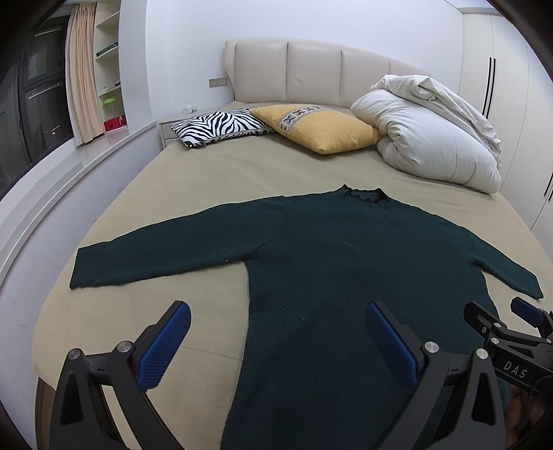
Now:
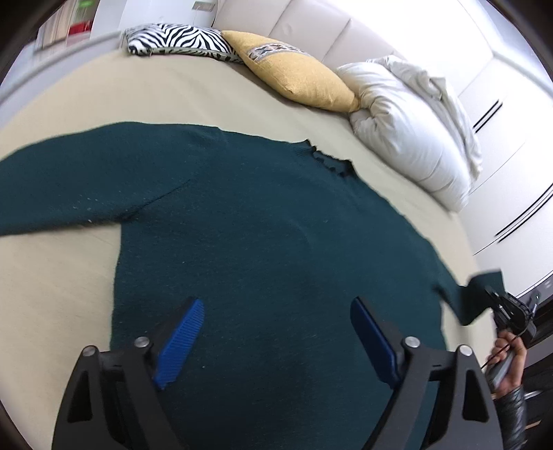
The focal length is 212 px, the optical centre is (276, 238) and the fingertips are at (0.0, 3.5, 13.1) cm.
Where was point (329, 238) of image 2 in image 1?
[371, 247]
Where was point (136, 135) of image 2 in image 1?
[234, 212]
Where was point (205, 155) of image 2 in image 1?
[280, 216]
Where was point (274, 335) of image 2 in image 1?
[342, 306]
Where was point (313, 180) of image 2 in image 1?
[353, 212]
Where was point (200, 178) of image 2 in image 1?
[282, 229]
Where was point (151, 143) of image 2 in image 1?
[246, 215]
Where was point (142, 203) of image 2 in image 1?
[255, 248]
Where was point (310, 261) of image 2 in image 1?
[360, 263]
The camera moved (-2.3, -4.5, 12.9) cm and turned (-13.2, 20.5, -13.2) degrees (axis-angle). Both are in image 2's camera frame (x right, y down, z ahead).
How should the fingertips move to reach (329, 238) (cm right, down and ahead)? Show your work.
In image 1: (371, 247)
Lens distortion: too large to triangulate
Depth ≈ 23.2 cm
Right of the camera = (x - centre x) * depth / focal length = (329 - 276) * 23.2 / 212 = 5.8 cm
Down from the camera = (y - centre y) * depth / focal length = (238 - 238) * 23.2 / 212 = 0.0 cm
Offset = (right, down, depth) - fingertips = (5.8, 0.0, 23.2) - (0.0, 3.5, 13.1) = (5.8, -3.5, 10.1) cm
Between the fingers? no
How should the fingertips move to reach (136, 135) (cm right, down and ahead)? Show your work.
In image 1: (234, 212)
Lens distortion: too large to triangulate
Depth ≈ 16.9 cm
Right of the camera ≈ -14.9 cm
Down from the camera ≈ -10.9 cm
Offset = (right, down, depth) - fingertips = (-14.9, -10.9, 16.9) - (0.0, 3.5, 13.1) = (-14.9, -14.4, 3.8) cm
Between the fingers? no
